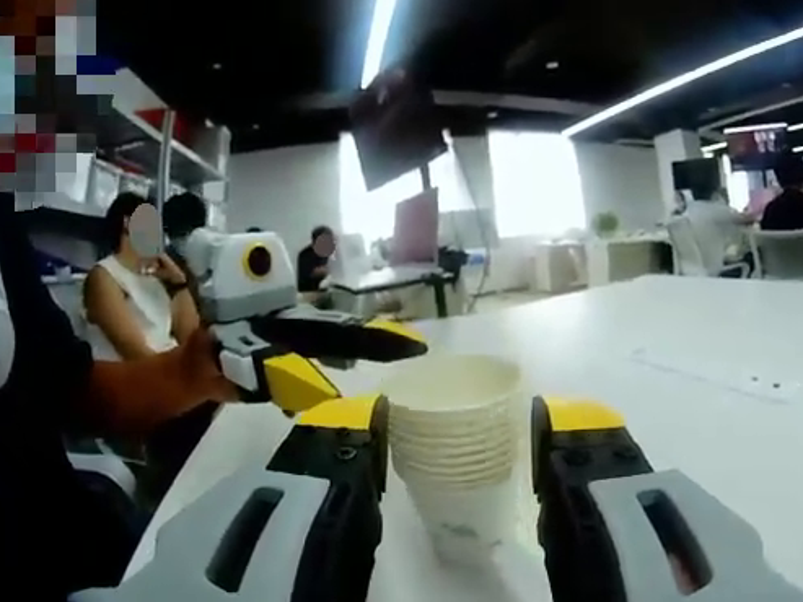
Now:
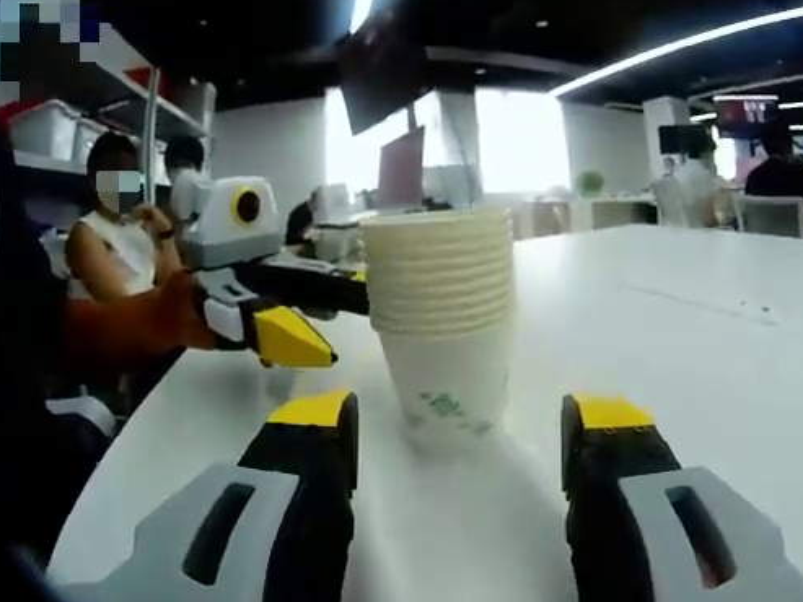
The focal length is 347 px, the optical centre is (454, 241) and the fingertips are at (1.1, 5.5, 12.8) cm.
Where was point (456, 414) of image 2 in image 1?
[472, 534]
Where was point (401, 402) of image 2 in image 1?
[424, 523]
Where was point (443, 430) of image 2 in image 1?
[461, 545]
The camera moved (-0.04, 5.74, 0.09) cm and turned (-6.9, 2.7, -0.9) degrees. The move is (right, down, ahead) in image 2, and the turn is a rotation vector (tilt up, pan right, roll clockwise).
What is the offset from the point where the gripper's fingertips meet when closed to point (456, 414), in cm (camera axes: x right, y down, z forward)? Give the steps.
In image 1: (472, 534)
Lens distortion: too large to triangulate
Depth ~ 15.1 cm
Right of the camera ~ 0.1 cm
Down from the camera ~ 8.3 cm
From the fingertips = (right, down, depth) - fingertips = (0.1, 8.3, 15.1) - (1.1, 5.5, 12.8) = (-1.0, 2.8, 2.3) cm
Between the fingers? no
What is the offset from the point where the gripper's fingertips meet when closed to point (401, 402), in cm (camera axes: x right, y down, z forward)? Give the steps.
In image 1: (424, 523)
Lens distortion: too large to triangulate
Depth ~ 16.6 cm
Right of the camera ~ -2.8 cm
Down from the camera ~ 8.4 cm
From the fingertips = (right, down, depth) - fingertips = (-2.8, 8.4, 16.6) - (1.1, 5.5, 12.8) = (-3.9, 2.9, 3.8) cm
Between the fingers? no
